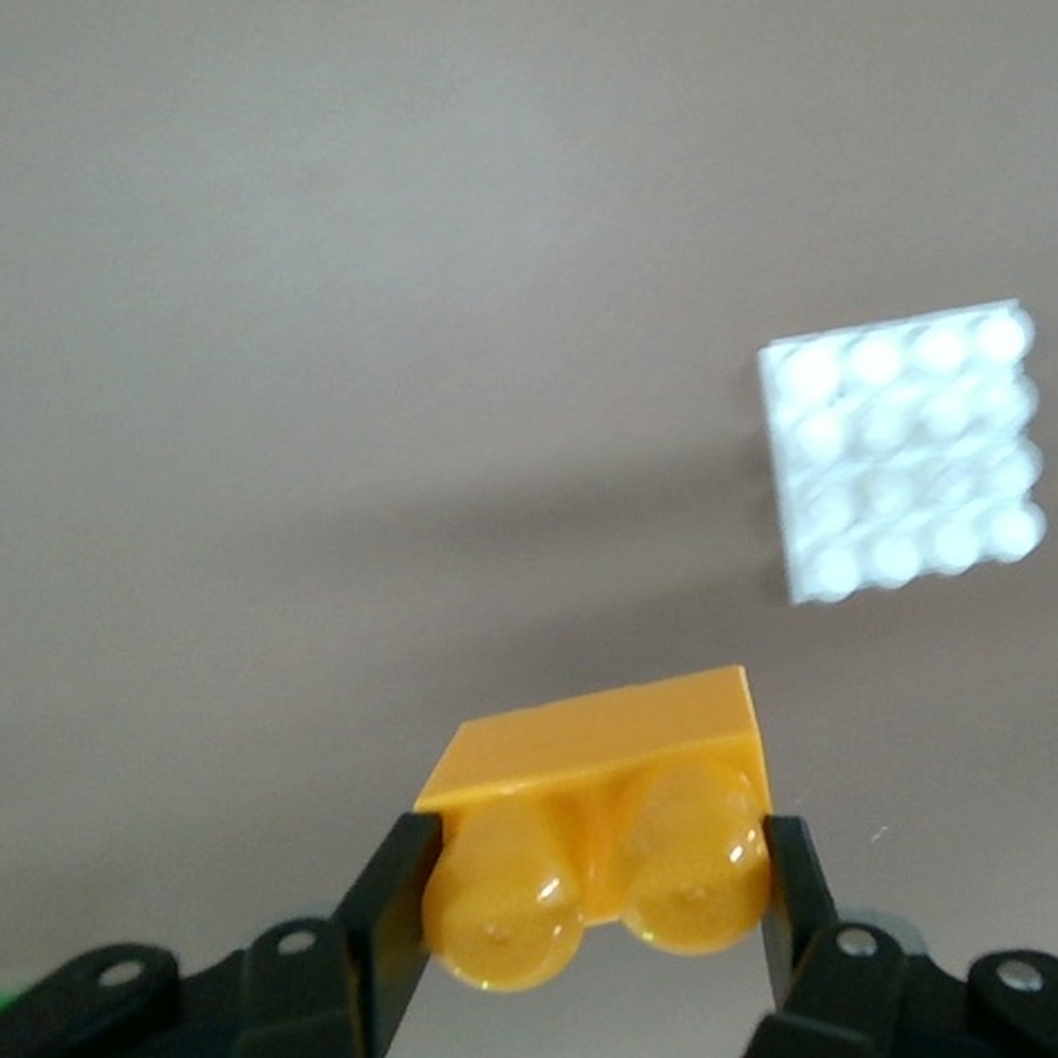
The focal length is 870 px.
1. How wide is the yellow block, so I know how far to open the claw in centimeters? A rough figure will do. Say it as you would aloud.
six centimetres
2. Range to the yellow block in centimeters? A rough figure will do. Say it as you would aloud.
fifteen centimetres
